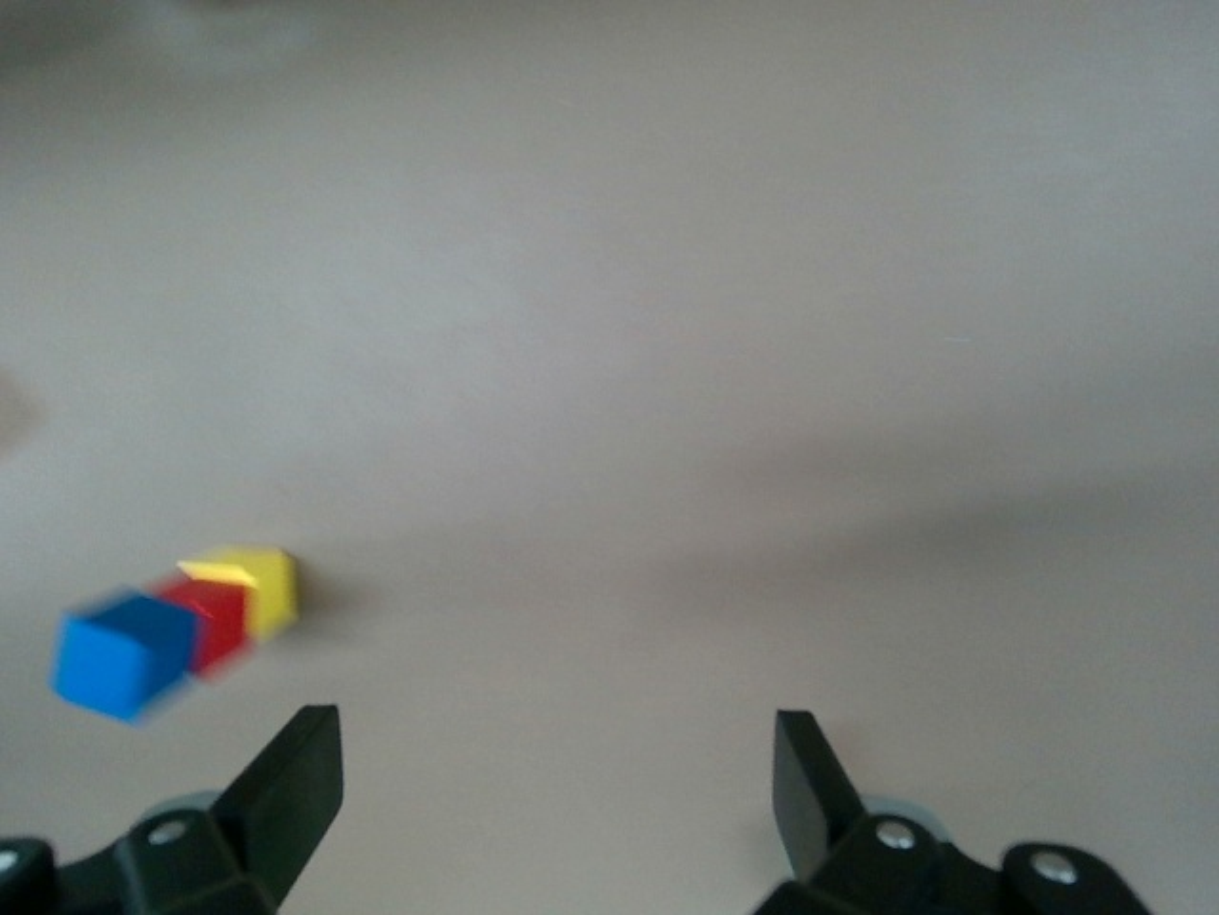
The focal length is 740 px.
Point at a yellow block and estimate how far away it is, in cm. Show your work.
Pixel: (263, 570)
Edges: (222, 549), (294, 620)
Span in pixels = sqrt((294 - 222)^2 + (620 - 549)^2) = 101 px
Actual span ≈ 7.3 cm
Distance from the camera = focal length * actual span / span in pixels = 740 * 7.3 / 101 = 53.5 cm
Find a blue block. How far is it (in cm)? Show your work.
Pixel: (124, 647)
Edges: (103, 713), (142, 596)
Span in pixels = sqrt((142 - 103)^2 + (713 - 596)^2) = 123 px
Actual span ≈ 6.6 cm
Distance from the camera = focal length * actual span / span in pixels = 740 * 6.6 / 123 = 39.7 cm
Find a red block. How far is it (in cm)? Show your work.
Pixel: (218, 601)
Edges: (194, 580), (232, 657)
Span in pixels = sqrt((232 - 194)^2 + (657 - 580)^2) = 86 px
Actual span ≈ 5.6 cm
Distance from the camera = focal length * actual span / span in pixels = 740 * 5.6 / 86 = 48.2 cm
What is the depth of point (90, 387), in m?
0.532
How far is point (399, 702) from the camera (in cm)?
54.7
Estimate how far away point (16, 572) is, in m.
0.562
